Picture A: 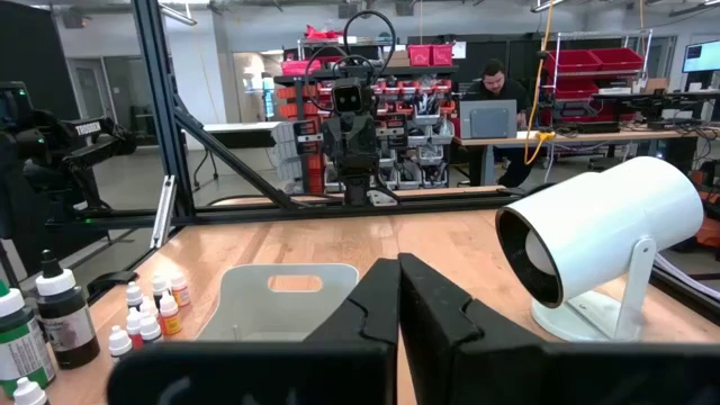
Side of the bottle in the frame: left.
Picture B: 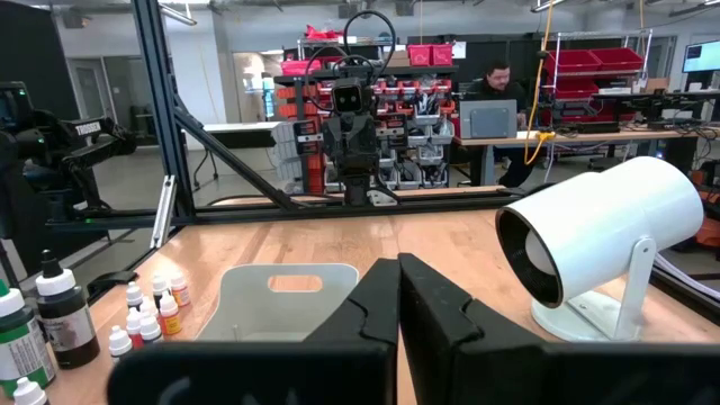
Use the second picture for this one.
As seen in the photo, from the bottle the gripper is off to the right.
